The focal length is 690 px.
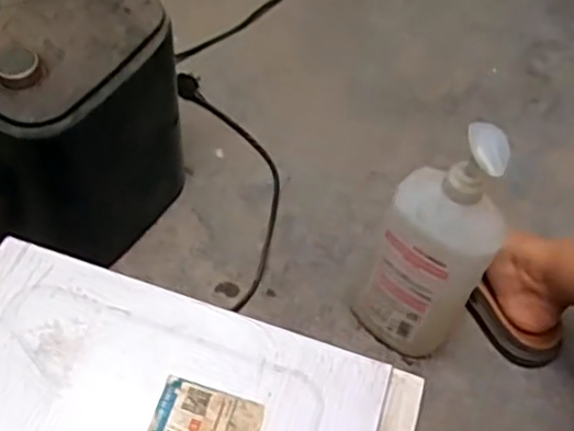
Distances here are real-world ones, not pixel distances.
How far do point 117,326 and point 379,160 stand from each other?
0.56 meters

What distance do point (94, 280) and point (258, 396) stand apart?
0.14 metres

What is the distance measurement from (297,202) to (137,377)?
0.48m

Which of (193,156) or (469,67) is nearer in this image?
(193,156)

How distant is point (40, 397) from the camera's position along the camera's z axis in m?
0.42

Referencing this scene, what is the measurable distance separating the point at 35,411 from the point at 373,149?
2.105 feet

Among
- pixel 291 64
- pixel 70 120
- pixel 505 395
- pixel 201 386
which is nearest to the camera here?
pixel 201 386

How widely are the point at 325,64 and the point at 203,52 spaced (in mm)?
182

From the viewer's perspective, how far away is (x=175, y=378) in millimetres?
439

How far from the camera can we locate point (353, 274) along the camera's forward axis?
828mm

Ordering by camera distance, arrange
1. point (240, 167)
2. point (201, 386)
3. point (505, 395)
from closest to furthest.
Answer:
point (201, 386)
point (505, 395)
point (240, 167)

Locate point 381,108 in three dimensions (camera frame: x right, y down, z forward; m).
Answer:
(0.136, -0.156, 1.015)

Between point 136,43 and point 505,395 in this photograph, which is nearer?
point 136,43

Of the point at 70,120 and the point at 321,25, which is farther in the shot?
the point at 321,25

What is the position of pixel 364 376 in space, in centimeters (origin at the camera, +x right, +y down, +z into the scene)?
(5.1, 10.7, 45.7)

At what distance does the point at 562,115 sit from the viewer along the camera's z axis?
104.1 centimetres

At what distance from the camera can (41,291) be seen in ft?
1.53

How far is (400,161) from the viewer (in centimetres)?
95.1

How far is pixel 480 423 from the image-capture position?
0.73 m

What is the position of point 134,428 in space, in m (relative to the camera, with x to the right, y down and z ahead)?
(-0.094, 0.131, 0.417)

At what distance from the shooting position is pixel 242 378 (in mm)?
445

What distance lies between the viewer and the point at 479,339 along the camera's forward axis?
0.79m

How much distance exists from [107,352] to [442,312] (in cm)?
37.0
